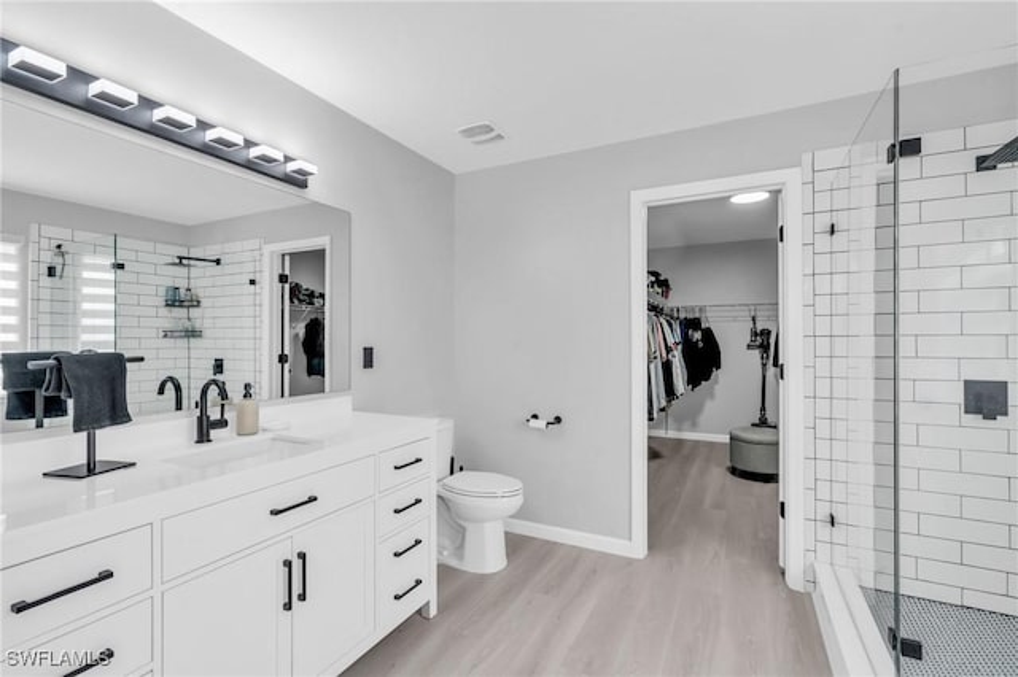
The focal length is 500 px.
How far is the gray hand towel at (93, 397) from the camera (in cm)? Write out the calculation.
Opposite edges: (94, 352), (94, 430)
Actual size ≈ 21.4 cm
Apparent size = 430 - 352 = 78 px
Distance = focal length × actual size / apparent size = 500 × 21.4 / 78 = 137.2 cm
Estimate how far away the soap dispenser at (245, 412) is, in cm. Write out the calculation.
Opposite edges: (246, 382), (247, 436)
Actual size ≈ 19.9 cm
Apparent size = √((247 - 246)² + (436 - 382)²) = 54 px
Distance = focal length × actual size / apparent size = 500 × 19.9 / 54 = 184.3 cm
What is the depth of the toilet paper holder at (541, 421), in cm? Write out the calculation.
Opposite edges: (525, 420), (562, 423)
Actual size ≈ 22.0 cm
Apparent size = √((562 - 525)² + (423 - 420)²) = 37 px
Distance = focal length × actual size / apparent size = 500 × 22.0 / 37 = 297.3 cm
